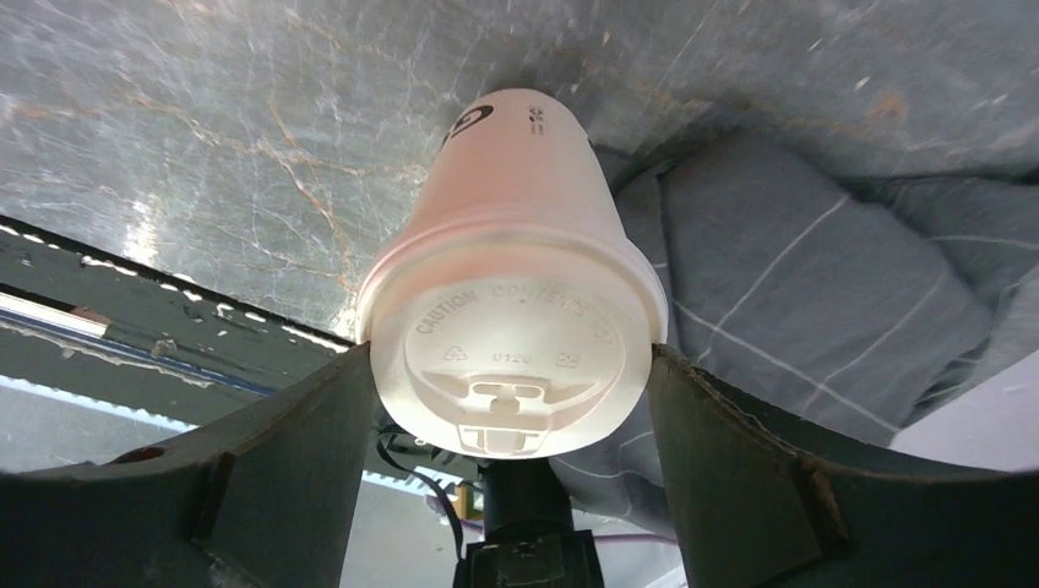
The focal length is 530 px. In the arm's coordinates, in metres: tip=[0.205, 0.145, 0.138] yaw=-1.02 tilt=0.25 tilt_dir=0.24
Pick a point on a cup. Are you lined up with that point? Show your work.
Cup: pixel (515, 331)
Spot straight below the gripper: (511, 355)
Gap right in the image ≈ 0.001 m
Gap up in the image ≈ 0.017 m
Image right, in the arm's axes = (cos(yaw), sin(yaw)) = (cos(-1.02), sin(-1.02)) = (0.523, -0.852)
Image up, in the arm's axes = (-sin(yaw), cos(yaw)) = (0.852, 0.523)
Move = gap right * image right + gap up * image up = 0.001 * (0.523, -0.852) + 0.017 * (0.852, 0.523) = (0.015, 0.008) m
Target = tip + move = (0.205, 0.145) + (0.015, 0.008) = (0.220, 0.153) m
Length of the move = sqrt(0.015^2 + 0.008^2) = 0.017 m
Lined up (within 0.02 m)? 0.017 < 0.02, so yes
